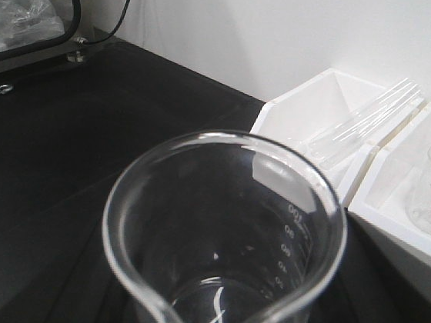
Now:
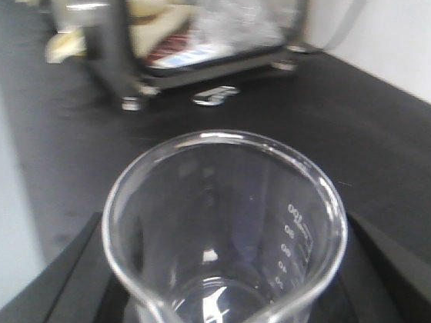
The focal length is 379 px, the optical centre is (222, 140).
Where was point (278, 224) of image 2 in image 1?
moved
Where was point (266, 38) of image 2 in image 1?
[48, 32]
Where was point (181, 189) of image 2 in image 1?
moved
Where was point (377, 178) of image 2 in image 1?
[148, 151]
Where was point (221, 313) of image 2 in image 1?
moved
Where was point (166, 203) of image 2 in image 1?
moved
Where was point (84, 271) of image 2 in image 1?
on the gripper
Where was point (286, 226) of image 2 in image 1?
moved
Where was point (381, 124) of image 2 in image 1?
[166, 104]
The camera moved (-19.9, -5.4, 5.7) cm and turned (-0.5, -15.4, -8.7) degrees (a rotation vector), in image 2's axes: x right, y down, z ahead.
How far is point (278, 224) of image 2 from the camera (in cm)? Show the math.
In image 1: it moved, so can't triangulate
Depth ~ 12.5 cm
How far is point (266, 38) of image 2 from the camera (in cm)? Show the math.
In image 1: (48, 32)
Lens distortion: small
Without the rotation = (48, 32) rotated by (0.5, 15.4, 8.7) degrees = (176, 21)
Disparity in x = 176 - 266 = -90 px
Pixels from centre = 176 - 222 = -46 px
Depth = (focal length * move right - pixels from centre * move ahead) / disparity = (379 * (-19.9) - (-46) * 5.7) / (-90) = (-7542.1 - (-262.2)) / (-90) = -7279.9 / (-90) = 80.9 cm
